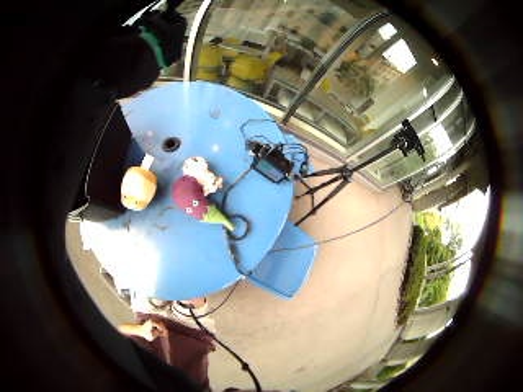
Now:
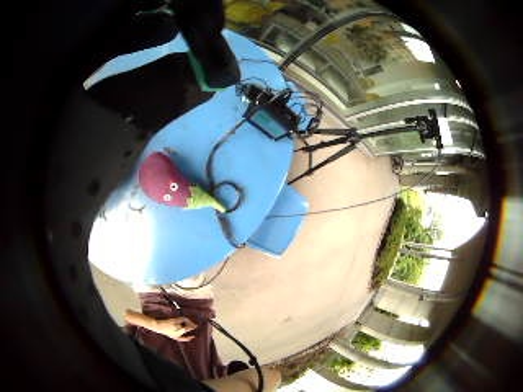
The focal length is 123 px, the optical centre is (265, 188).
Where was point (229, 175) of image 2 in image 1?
[239, 210]
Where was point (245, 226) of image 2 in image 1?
[252, 254]
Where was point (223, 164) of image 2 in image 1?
[234, 201]
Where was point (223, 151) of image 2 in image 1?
[235, 191]
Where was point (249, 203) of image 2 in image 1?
[255, 234]
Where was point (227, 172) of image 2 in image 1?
[238, 208]
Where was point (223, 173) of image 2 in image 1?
[234, 208]
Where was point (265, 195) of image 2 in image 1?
[269, 228]
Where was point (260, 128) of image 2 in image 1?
[264, 174]
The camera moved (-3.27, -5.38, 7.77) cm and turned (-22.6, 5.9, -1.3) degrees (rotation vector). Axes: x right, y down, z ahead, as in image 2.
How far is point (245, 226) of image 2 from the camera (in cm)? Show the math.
Same point in image 1: (252, 254)
Lens distortion: too large to triangulate
Estimated depth ≈ 34.4 cm
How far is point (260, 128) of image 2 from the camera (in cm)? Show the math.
Same point in image 1: (264, 174)
Lens distortion: small
Without the rotation = (264, 174) rotated by (22.6, -5.9, 1.3) degrees = (251, 119)
Shift in x = 251 - 260 = -9 px, too small to triangulate
Estimated depth ≈ 33.4 cm
